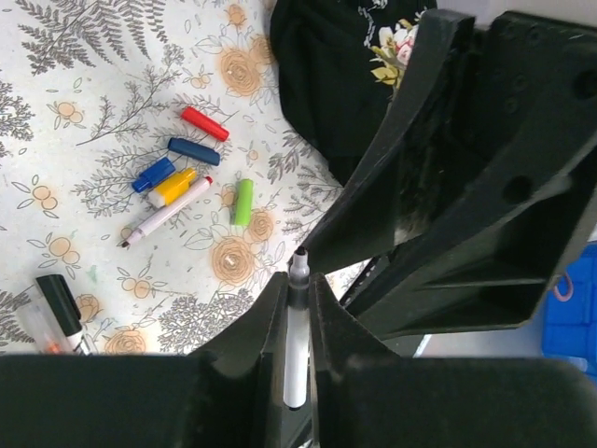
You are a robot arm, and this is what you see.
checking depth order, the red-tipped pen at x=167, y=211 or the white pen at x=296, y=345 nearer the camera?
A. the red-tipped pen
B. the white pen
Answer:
B
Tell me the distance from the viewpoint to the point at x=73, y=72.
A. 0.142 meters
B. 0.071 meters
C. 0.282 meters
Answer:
C
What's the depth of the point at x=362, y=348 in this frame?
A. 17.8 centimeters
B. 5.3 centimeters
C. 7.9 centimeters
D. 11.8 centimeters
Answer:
C
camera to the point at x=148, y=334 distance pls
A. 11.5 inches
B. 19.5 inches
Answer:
A
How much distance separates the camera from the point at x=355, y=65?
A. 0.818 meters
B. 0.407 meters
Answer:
B
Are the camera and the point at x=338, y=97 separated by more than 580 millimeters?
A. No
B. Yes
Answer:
A
